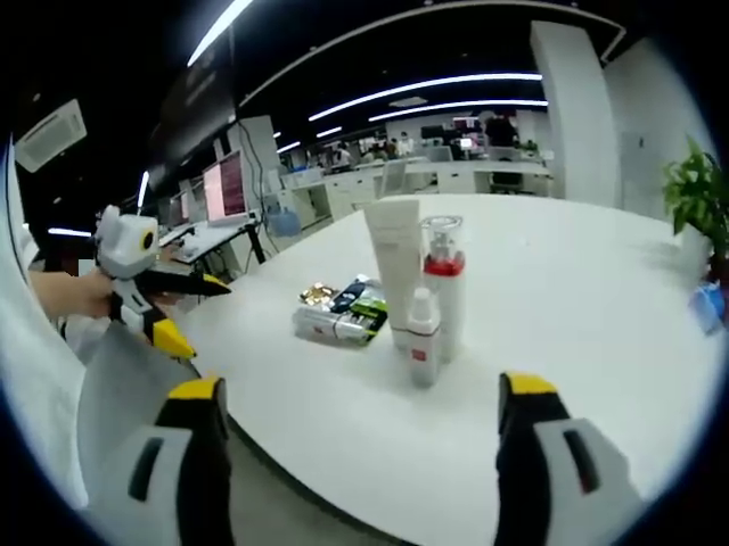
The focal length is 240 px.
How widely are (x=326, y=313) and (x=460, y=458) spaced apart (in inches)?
10.41

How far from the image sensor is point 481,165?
7.636 ft

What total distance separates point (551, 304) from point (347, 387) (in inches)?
12.90

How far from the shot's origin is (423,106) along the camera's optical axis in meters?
4.599

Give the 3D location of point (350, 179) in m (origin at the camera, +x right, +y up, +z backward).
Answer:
(-0.148, 1.150, -2.797)

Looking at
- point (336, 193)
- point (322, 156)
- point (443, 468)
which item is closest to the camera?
point (443, 468)

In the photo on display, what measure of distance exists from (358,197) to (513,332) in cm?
275.3

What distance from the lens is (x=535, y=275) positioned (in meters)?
0.359

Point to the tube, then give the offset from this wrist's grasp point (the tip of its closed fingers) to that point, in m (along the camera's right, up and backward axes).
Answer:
[396,267], offset (0.025, 0.060, -0.120)

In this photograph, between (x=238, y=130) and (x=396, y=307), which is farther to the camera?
(x=238, y=130)

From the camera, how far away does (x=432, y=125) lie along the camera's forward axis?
15.237 feet

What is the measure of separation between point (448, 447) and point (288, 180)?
3.989m

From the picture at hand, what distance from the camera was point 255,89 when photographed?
2.776 m

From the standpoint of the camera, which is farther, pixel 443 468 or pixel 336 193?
pixel 336 193

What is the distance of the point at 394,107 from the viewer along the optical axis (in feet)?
15.533

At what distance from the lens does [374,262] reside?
1.803 feet

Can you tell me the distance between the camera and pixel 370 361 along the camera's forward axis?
29.0 centimetres

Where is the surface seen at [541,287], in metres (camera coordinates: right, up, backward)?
(0.311, -0.026, -0.328)
